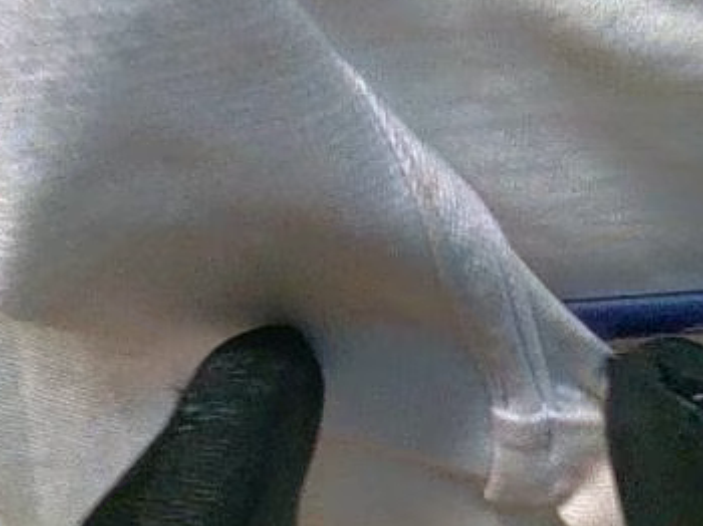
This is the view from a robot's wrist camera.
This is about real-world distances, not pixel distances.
- d(the spot at pixel (x=573, y=324), the spot at pixel (x=471, y=380)): 15 mm
- d(the spot at pixel (x=615, y=39), the spot at pixel (x=460, y=215)): 27 mm
- d(the spot at pixel (x=215, y=239), the spot at pixel (x=469, y=456)): 48 mm
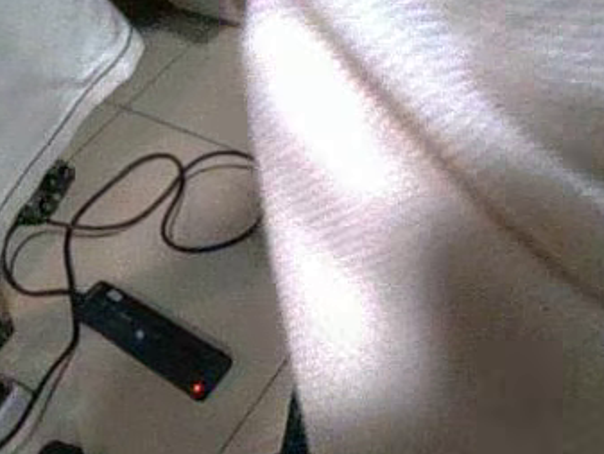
- d(the spot at pixel (x=162, y=289), the spot at pixel (x=18, y=338)): 195 mm
- d(the spot at pixel (x=88, y=103), the spot at pixel (x=244, y=365)): 474 mm
- d(the spot at pixel (x=151, y=354), the spot at pixel (x=40, y=140)): 453 mm
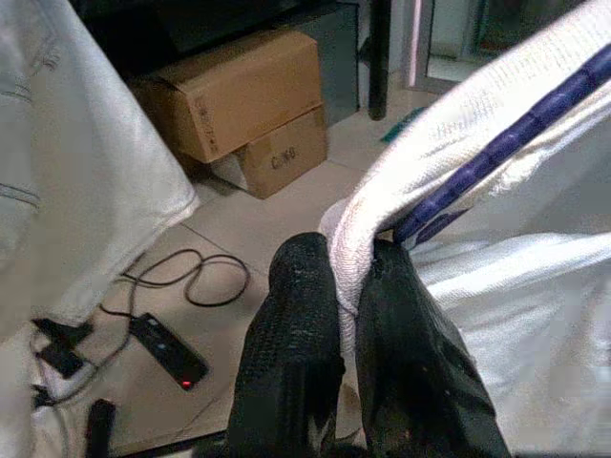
- d(the spot at pixel (x=149, y=381), the spot at pixel (x=72, y=102)): 660 mm
- d(the spot at pixel (x=585, y=19), the spot at pixel (x=197, y=310)): 984 mm
- d(the spot at pixel (x=71, y=443), the spot at pixel (x=386, y=339)): 938 mm
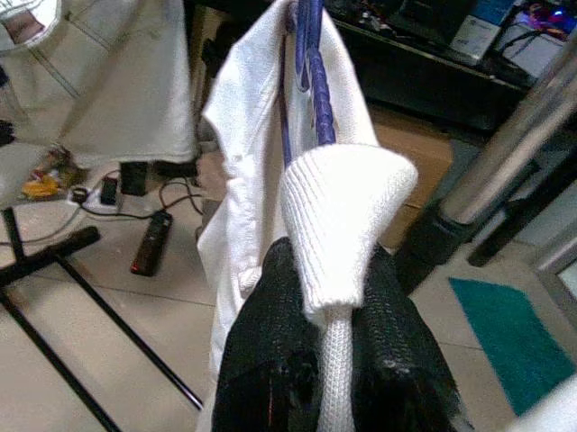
- d(the spot at pixel (x=389, y=309), the spot at pixel (x=83, y=17)): 546 mm
- d(the spot at pixel (x=71, y=368), the spot at pixel (x=486, y=40)): 1344 mm
- d(the spot at pixel (x=107, y=230), the spot at pixel (x=175, y=291)): 293 mm
